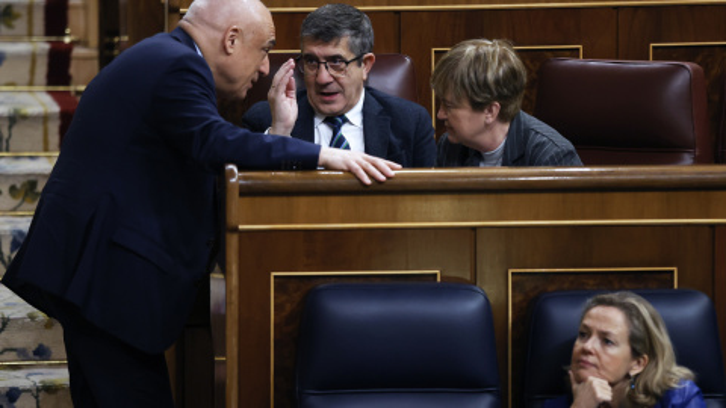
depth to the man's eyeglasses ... 12.8 ft.
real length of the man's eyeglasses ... 0.4 ft.
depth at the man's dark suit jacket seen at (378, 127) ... 12.9 ft.
